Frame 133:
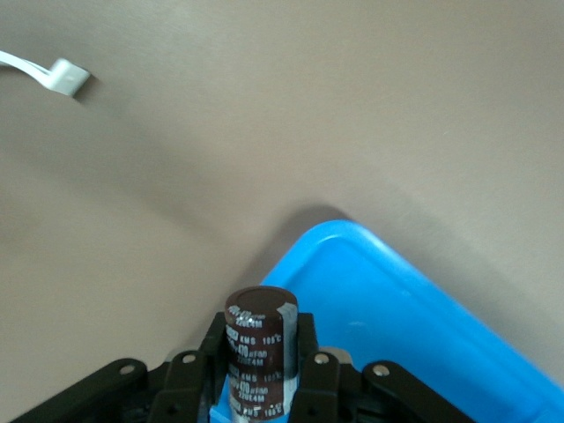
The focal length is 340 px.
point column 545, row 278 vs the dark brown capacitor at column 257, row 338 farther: Point column 545, row 278.
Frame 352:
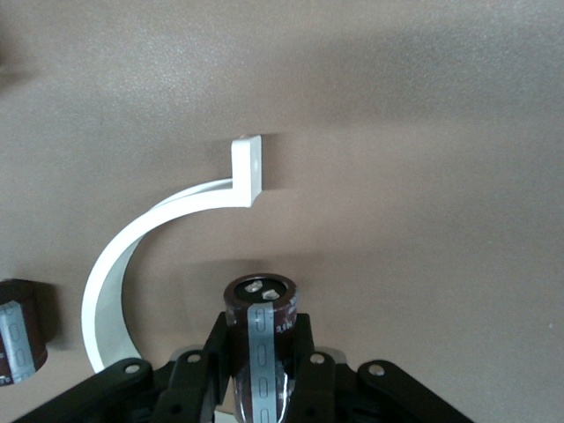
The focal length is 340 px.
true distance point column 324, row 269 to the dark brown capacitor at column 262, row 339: 5 centimeters.
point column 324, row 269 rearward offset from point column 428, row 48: 4 centimeters.
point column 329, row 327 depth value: 18 centimeters.
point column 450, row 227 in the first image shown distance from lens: 30 centimeters.
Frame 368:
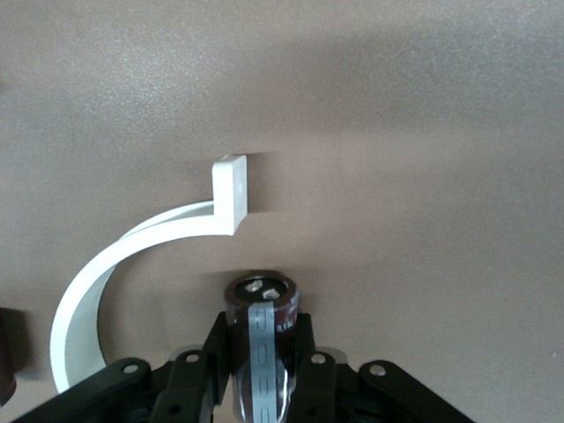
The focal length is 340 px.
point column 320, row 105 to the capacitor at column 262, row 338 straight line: 9 centimeters.
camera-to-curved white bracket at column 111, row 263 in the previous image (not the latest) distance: 15 centimeters.
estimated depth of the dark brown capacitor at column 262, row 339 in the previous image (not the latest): 13 centimeters.
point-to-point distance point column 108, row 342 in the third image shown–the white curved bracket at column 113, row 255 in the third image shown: 7 centimeters.
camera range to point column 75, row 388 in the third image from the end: 10 centimeters.
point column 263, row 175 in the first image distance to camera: 29 centimeters.
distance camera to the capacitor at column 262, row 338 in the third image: 13 centimeters.
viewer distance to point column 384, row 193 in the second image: 15 centimeters.
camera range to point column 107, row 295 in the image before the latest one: 17 centimeters.
